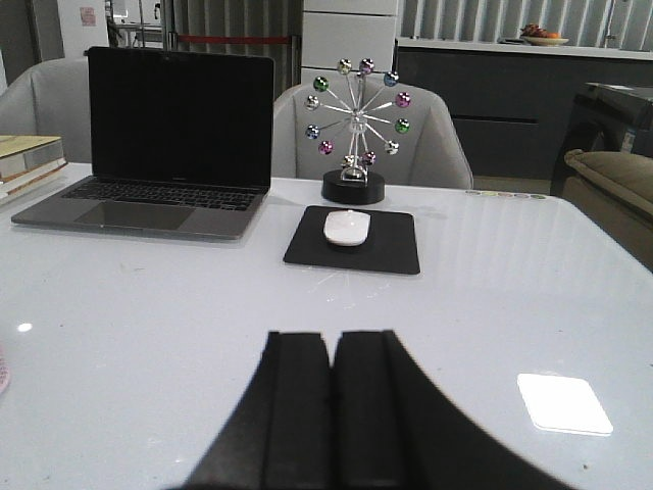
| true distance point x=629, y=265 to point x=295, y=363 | 26 inches |
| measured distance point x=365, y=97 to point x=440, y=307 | 26 inches |
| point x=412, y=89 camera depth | 40 inches |
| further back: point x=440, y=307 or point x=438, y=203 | Point x=438, y=203 |
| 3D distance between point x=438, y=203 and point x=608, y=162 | 35 inches |
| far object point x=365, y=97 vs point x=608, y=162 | Point x=608, y=162 |
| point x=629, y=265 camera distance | 25 inches |
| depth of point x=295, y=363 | 4 inches |
